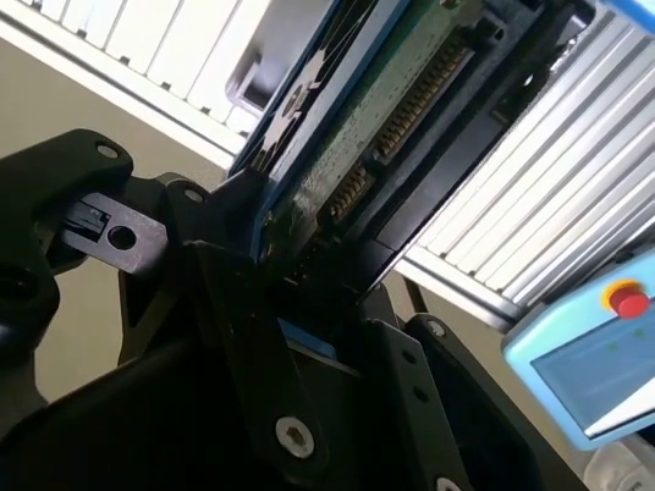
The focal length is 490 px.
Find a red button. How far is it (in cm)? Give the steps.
Pixel: (628, 302)
Edge pixels: (615, 309), (646, 294)
Size in pixels = √((646 - 615)² + (309 - 294)²) = 34 px
Physical size ≈ 3.0 cm
Depth = focal length · physical size / size in pixels = 490 · 3.0 / 34 = 43.2 cm
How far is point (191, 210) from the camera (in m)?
0.114
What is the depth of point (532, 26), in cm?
9.0
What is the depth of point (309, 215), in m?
0.116
